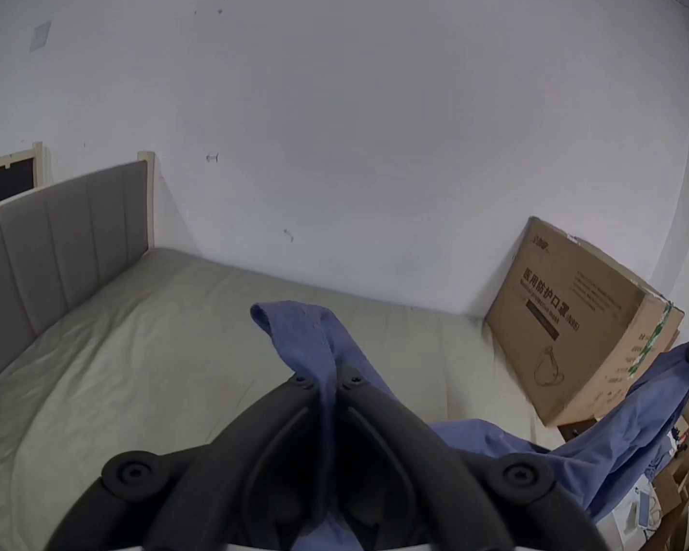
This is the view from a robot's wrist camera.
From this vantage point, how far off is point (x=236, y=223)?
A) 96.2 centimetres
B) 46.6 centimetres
A)
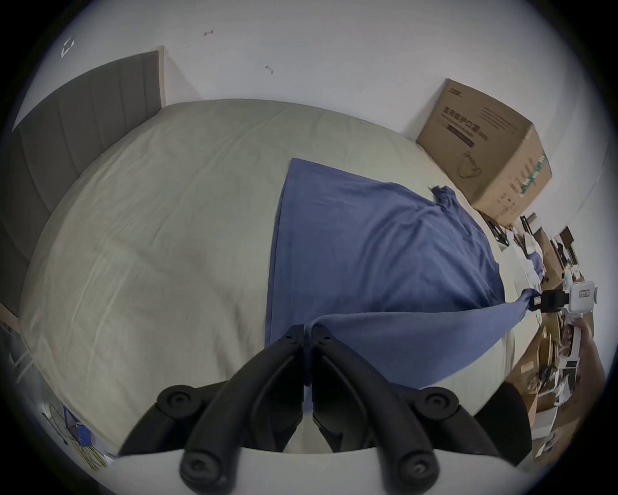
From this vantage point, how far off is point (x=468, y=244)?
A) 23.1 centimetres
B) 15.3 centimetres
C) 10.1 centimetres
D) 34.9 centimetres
D)
